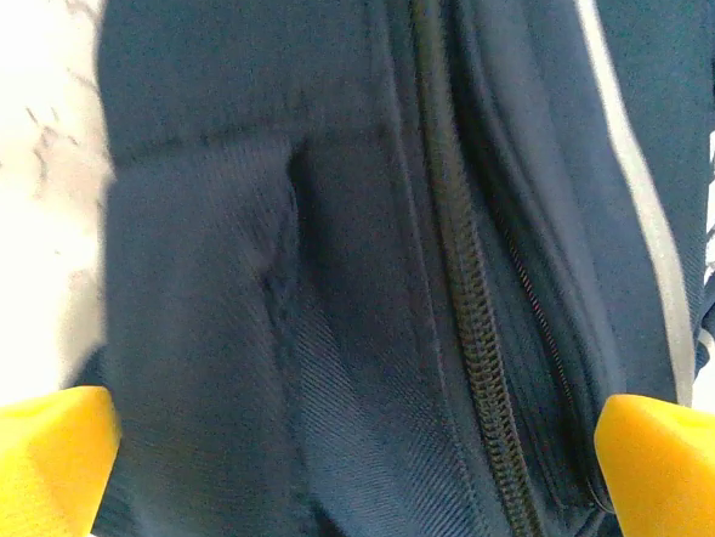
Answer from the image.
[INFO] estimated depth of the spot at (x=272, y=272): 97 mm
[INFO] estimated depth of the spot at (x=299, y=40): 96 mm
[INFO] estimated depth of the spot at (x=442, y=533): 105 mm
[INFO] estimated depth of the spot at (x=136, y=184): 104 mm
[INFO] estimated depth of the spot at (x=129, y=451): 100 mm
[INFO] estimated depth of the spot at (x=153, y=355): 98 mm
